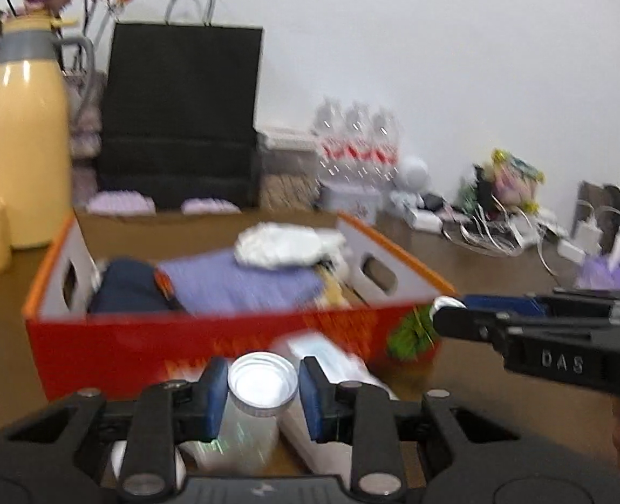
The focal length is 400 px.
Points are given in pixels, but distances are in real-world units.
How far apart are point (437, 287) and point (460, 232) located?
1.651 ft

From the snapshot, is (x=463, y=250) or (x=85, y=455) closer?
(x=85, y=455)

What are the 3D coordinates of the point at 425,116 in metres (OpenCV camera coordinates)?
(0.266, -0.307, 0.849)

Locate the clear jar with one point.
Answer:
(249, 427)

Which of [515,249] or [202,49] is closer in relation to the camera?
[202,49]

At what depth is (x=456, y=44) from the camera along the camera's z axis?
805mm

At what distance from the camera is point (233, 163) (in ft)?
2.13

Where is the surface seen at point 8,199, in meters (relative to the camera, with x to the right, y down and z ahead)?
(-0.379, -0.073, 0.402)

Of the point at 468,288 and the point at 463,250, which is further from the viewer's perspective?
the point at 463,250

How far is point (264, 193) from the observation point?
68.5cm

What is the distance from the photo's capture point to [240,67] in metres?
0.60

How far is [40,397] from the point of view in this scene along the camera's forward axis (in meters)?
0.22

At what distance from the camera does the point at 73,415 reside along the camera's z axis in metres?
0.08

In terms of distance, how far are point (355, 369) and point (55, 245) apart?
0.26m

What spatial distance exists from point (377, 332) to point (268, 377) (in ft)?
0.57

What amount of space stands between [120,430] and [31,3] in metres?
0.60

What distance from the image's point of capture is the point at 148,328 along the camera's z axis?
0.22 meters

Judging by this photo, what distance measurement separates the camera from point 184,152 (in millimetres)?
624
